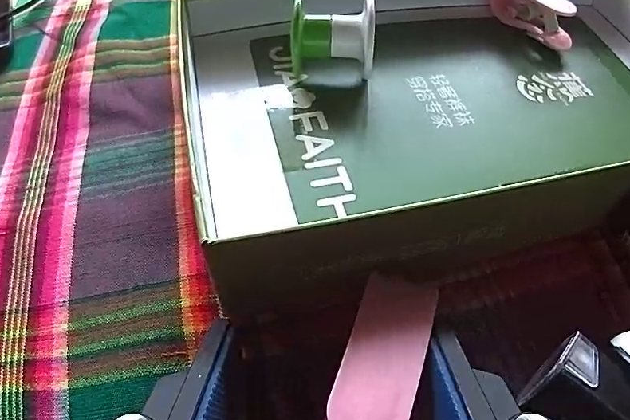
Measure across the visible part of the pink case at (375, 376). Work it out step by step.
Actual span ≈ 1.8 cm
Opposite edges: (339, 366), (418, 388)
Span in the image = √((418 - 339)² + (388 - 366)²) = 82 px
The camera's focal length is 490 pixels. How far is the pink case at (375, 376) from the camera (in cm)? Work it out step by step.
Distance = focal length · actual span / span in the image = 490 · 1.8 / 82 = 10.8 cm
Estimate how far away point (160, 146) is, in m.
0.17
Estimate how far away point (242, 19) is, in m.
0.22
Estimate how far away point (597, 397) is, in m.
0.09
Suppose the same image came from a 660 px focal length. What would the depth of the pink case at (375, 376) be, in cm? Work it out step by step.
Distance = focal length · actual span / span in the image = 660 · 1.8 / 82 = 14.5 cm
